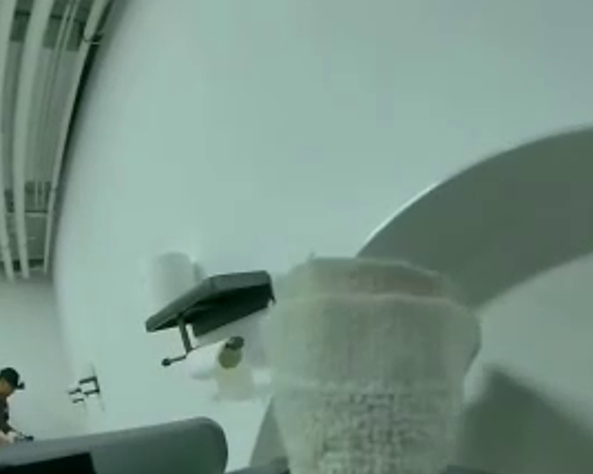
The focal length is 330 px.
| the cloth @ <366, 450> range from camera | 6.3 cm |
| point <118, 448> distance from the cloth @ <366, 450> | 9.7 cm |
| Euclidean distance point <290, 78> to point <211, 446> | 43.4 cm |
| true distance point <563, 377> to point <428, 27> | 32.5 cm |
